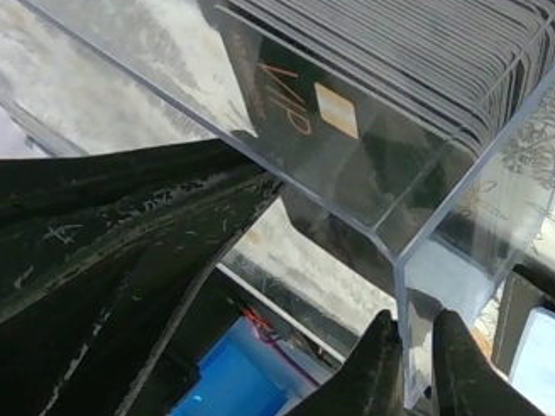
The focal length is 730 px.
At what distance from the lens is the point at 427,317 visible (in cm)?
14.7

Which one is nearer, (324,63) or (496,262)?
(324,63)

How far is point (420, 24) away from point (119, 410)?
10.8cm

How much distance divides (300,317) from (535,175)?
392 mm

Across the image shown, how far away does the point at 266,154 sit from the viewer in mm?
153

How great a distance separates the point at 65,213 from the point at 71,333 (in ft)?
0.08

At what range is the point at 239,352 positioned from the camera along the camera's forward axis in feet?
3.10

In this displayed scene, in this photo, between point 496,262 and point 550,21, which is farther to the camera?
point 496,262

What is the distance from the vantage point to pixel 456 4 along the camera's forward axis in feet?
0.40

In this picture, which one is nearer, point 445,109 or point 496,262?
point 445,109

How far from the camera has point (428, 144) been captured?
0.12m

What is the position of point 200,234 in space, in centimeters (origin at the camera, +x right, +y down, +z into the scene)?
(-1.5, 0.6, 16.1)

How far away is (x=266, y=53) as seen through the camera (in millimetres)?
135

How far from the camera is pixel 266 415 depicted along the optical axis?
3.128ft

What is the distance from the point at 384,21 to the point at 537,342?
0.15 meters

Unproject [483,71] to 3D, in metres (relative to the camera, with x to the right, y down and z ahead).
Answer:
(0.033, -0.022, 0.115)

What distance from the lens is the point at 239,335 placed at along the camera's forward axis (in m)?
0.89

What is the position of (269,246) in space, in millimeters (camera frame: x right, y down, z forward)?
(-3, 22, 439)

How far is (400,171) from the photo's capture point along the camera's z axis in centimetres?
12.7

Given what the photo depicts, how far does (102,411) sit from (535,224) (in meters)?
0.11
